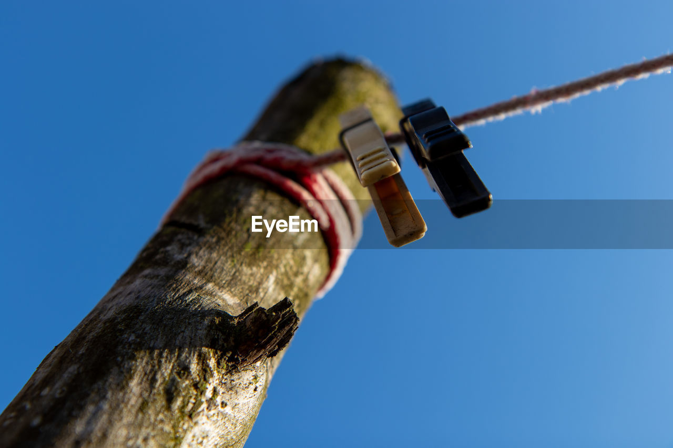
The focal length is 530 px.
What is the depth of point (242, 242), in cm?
28.7
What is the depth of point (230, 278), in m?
0.266
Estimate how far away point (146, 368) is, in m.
0.203
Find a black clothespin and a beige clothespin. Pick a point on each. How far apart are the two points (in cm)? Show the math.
Black clothespin: pixel (444, 157), depth ≈ 24.8 cm
Beige clothespin: pixel (381, 177), depth ≈ 25.1 cm
Offset across the image ≈ 3.1 cm
Depth offset = 25.1 − 24.8 = 0.3 cm
Distance = √(offset across the image² + depth offset²) = √(3.1² + 0.3²) = 3.1 cm
